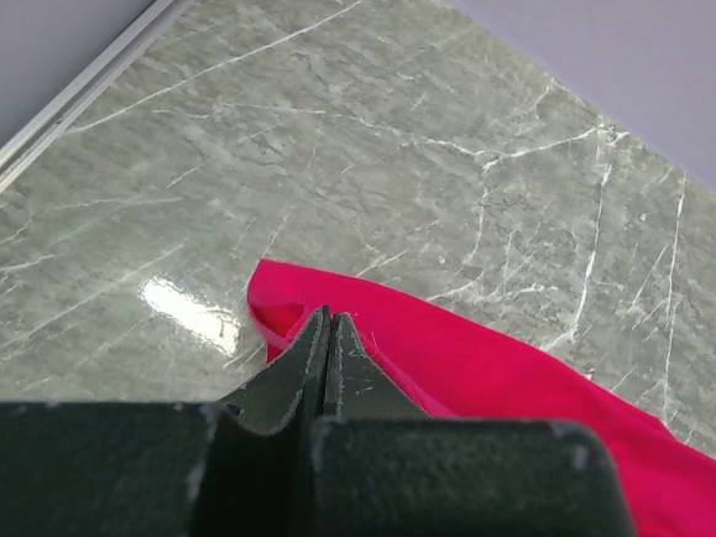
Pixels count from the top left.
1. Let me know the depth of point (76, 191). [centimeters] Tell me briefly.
Somewhere near 37.4 cm.
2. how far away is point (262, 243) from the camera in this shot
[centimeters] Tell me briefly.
40.4 cm or so.
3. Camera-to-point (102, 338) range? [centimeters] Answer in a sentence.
I'd say 35.2 cm.
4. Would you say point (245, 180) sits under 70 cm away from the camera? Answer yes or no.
yes
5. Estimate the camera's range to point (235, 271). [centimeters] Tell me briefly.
Roughly 39.1 cm from the viewpoint.
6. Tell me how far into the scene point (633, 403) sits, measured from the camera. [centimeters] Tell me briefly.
46.0 cm, roughly.
